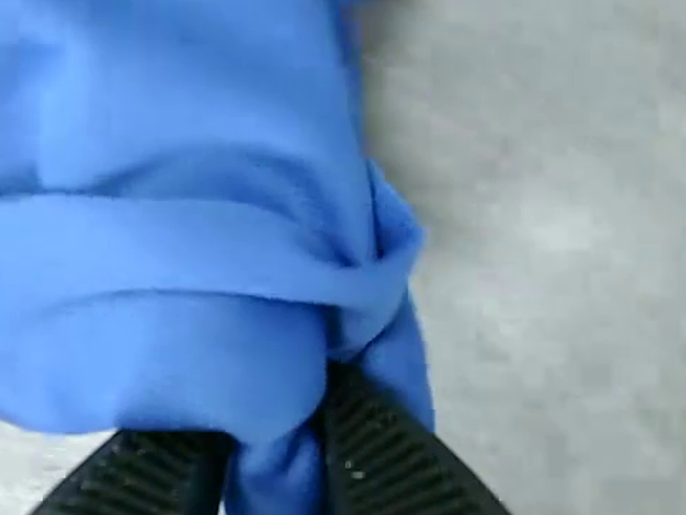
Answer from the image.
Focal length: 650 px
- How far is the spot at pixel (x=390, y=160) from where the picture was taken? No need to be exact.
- 20 cm
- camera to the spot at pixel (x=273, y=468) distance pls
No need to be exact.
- 11 cm
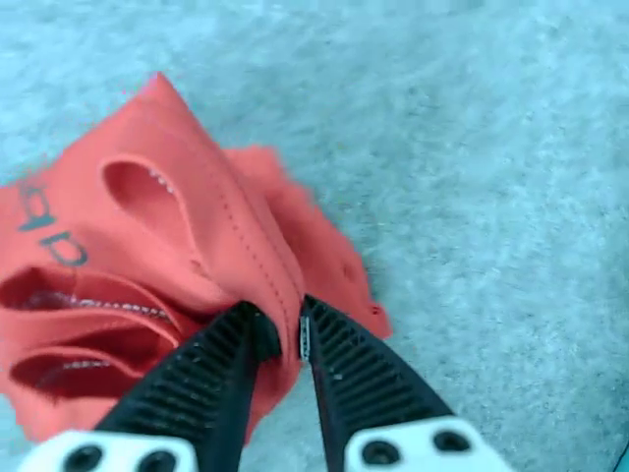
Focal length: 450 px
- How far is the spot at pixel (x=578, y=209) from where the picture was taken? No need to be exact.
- 26 cm
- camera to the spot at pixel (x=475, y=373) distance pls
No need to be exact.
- 25 cm
